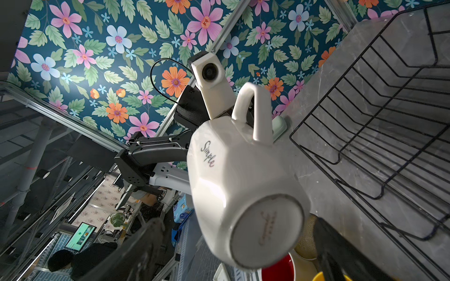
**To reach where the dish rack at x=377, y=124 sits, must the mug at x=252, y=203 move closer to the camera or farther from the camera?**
Farther.

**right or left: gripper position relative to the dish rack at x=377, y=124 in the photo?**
Left.

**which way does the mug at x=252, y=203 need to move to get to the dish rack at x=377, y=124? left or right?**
Right.

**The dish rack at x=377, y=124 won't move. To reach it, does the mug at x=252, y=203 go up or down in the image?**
Up.

